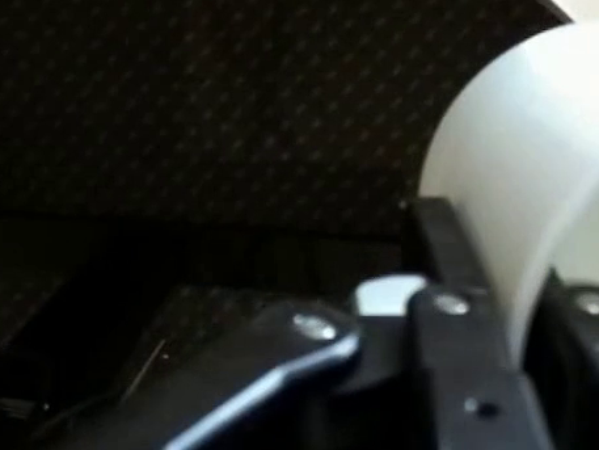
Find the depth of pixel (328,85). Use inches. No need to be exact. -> Roughly 44 inches.
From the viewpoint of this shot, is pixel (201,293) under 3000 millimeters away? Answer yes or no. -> Yes.
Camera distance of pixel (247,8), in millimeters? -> Roughly 1095 millimeters.
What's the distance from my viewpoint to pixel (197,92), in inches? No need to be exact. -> Roughly 45 inches.
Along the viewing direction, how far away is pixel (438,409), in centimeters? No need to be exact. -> Roughly 10 centimeters.
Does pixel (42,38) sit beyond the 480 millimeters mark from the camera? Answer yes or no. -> Yes.
